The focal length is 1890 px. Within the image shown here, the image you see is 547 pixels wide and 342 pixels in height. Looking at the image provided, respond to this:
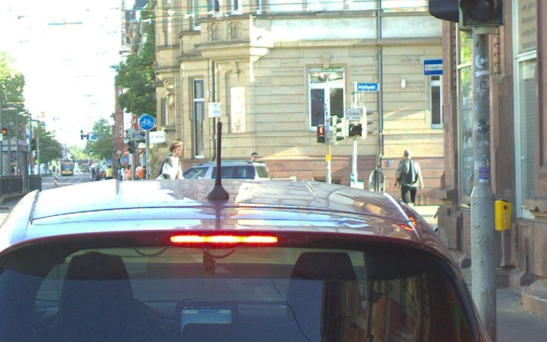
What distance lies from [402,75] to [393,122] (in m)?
1.56

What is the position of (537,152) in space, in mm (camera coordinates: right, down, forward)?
(2766, -191, 19850)

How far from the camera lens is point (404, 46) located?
62.6 m

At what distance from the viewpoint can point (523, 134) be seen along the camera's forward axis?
19.9 metres

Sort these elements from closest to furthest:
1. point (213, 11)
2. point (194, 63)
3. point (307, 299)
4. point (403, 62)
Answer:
point (307, 299) → point (403, 62) → point (213, 11) → point (194, 63)

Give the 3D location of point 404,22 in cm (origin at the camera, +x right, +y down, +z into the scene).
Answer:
(431, -486, 6255)

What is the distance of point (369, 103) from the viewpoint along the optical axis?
62838 millimetres

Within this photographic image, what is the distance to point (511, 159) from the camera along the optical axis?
65.5 ft

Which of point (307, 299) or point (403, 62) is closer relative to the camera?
point (307, 299)

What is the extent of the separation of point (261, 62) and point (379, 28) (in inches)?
159

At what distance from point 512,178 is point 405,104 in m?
42.8

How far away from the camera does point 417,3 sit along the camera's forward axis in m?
62.5

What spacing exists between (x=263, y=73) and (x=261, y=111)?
125 centimetres

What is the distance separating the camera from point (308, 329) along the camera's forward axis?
13.8 ft

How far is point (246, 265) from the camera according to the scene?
14.7 feet

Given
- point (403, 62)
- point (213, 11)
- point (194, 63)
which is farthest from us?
point (194, 63)

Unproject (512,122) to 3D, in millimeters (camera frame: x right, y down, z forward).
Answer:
(2512, -509, 19929)

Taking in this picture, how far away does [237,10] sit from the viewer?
63515 millimetres

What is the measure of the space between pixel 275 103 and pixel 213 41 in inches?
293

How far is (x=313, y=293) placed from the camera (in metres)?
4.28

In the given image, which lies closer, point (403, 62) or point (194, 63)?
point (403, 62)

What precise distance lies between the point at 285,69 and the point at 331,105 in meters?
6.10
